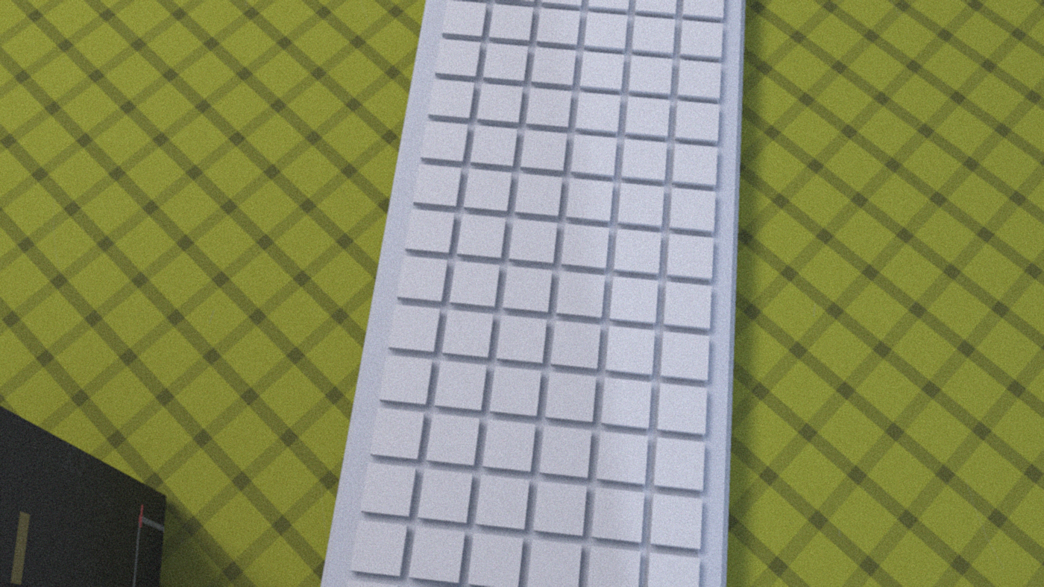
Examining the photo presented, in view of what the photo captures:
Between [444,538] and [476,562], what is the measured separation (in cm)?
1.3

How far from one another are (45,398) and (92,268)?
2.04 inches

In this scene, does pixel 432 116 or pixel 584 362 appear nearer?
pixel 584 362

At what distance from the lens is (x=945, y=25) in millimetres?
417

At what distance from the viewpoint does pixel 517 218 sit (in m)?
0.367

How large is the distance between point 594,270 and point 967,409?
0.466ft

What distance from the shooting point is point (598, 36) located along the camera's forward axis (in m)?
0.394

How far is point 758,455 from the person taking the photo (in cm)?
34.9

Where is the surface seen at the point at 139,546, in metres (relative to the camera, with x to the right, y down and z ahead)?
(-0.122, 0.081, 0.317)

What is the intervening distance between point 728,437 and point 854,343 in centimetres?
6.6

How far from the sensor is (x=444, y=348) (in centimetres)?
34.5

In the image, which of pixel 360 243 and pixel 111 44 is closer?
pixel 360 243

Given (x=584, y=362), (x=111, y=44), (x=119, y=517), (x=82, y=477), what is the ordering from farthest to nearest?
1. (x=111, y=44)
2. (x=584, y=362)
3. (x=119, y=517)
4. (x=82, y=477)

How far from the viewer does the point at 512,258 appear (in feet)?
1.175

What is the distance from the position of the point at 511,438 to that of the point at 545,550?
38mm

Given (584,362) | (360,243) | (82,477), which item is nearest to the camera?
(82,477)

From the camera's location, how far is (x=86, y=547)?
278mm

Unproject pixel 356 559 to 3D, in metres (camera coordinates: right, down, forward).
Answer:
(-0.053, 0.086, 0.319)

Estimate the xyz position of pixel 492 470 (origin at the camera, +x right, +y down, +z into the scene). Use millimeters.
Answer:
(-10, 59, 332)

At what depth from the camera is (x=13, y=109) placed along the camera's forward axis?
0.405m

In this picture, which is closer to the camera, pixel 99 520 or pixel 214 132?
pixel 99 520

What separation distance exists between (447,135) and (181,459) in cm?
15.3

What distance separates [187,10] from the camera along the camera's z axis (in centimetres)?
42.3
